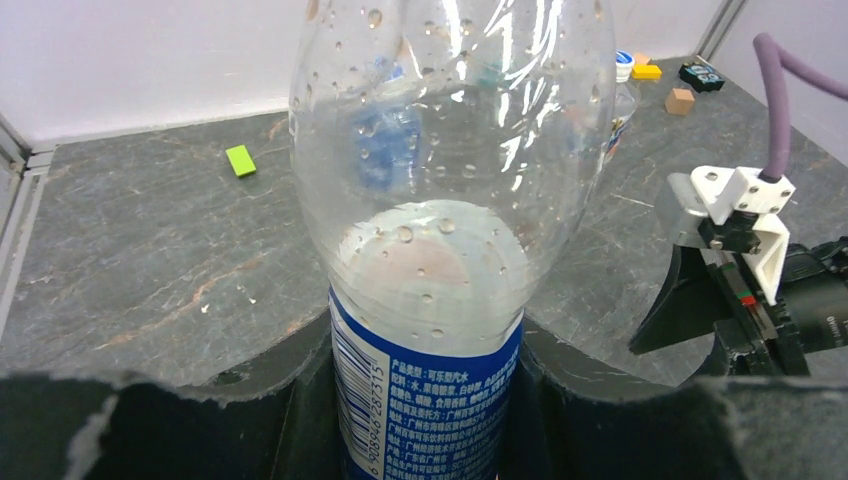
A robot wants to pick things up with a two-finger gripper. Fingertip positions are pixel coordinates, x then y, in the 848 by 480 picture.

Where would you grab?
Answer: [[226, 172], [259, 161]]

